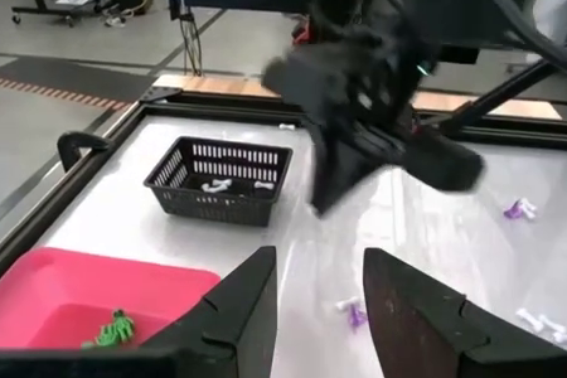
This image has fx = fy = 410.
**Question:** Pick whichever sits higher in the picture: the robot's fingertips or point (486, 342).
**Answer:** the robot's fingertips

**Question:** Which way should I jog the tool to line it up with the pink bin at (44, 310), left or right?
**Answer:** left

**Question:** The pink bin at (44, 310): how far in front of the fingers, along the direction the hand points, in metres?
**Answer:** 0.220 m

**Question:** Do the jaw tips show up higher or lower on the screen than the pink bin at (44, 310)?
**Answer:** higher

